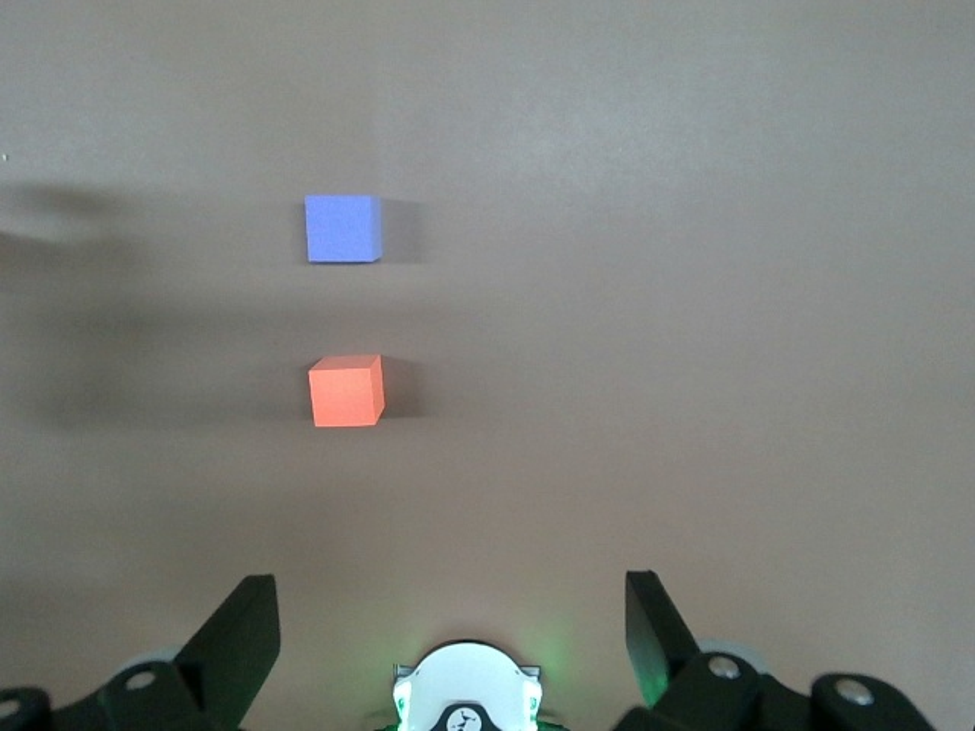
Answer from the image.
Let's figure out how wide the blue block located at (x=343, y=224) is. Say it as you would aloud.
sixty-nine millimetres

